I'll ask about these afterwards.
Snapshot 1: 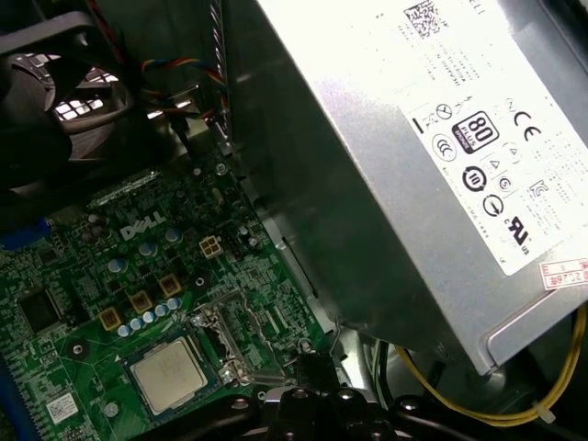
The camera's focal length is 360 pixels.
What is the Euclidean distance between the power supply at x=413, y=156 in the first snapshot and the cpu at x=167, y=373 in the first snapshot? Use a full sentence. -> Taking depth into account, the power supply at x=413, y=156 in the first snapshot and the cpu at x=167, y=373 in the first snapshot are 17.7 centimeters apart.
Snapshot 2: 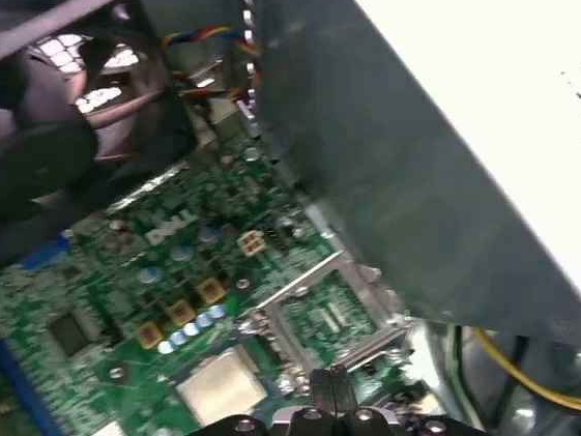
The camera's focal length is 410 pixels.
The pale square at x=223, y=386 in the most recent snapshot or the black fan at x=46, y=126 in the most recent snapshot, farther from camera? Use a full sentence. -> Measured from the camera, the farther of the pale square at x=223, y=386 in the most recent snapshot and the black fan at x=46, y=126 in the most recent snapshot is the pale square.
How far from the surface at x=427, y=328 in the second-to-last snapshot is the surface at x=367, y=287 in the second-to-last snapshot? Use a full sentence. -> The surface at x=367, y=287 in the second-to-last snapshot and the surface at x=427, y=328 in the second-to-last snapshot are 3.4 centimeters apart.
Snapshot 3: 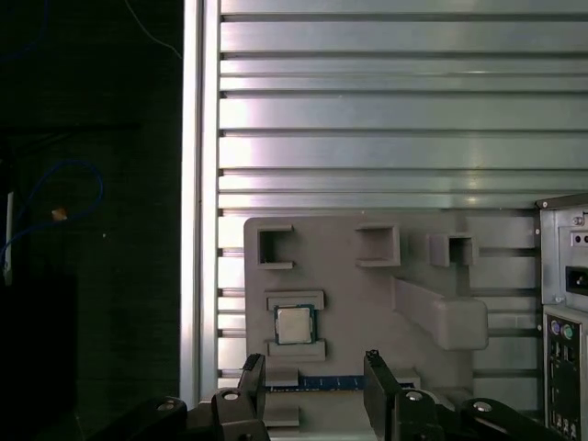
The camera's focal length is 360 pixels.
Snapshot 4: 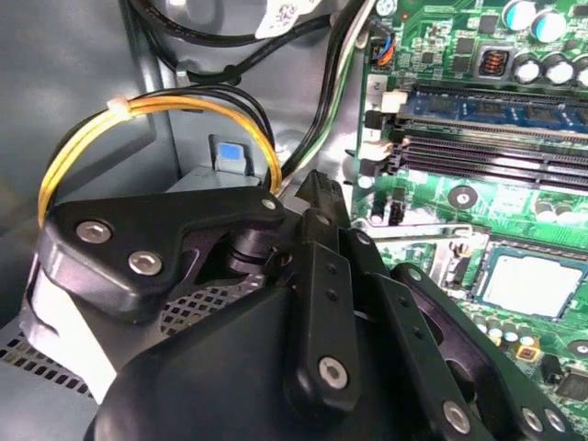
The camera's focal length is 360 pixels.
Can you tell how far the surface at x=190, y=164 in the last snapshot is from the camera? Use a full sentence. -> The surface at x=190, y=164 in the last snapshot lies at roughly 21.6 centimeters from the camera.
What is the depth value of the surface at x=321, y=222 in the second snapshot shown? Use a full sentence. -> The surface at x=321, y=222 in the second snapshot shown appears at a camera distance of 23.1 centimeters.
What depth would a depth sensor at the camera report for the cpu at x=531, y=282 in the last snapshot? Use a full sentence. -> The cpu at x=531, y=282 in the last snapshot is at a depth of 16.1 centimeters.
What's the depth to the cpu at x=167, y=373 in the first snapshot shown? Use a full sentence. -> From where the picture was taken, the cpu at x=167, y=373 in the first snapshot shown is about 19.9 centimeters away.
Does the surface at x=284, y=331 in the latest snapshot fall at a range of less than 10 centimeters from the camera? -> yes
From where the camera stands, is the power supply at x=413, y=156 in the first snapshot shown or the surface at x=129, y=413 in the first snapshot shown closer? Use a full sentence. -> In the depth comparison of the power supply at x=413, y=156 in the first snapshot shown and the surface at x=129, y=413 in the first snapshot shown, the closer one is the power supply at x=413, y=156 in the first snapshot shown.
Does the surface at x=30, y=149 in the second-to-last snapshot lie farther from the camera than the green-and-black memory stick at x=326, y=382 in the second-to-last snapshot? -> yes
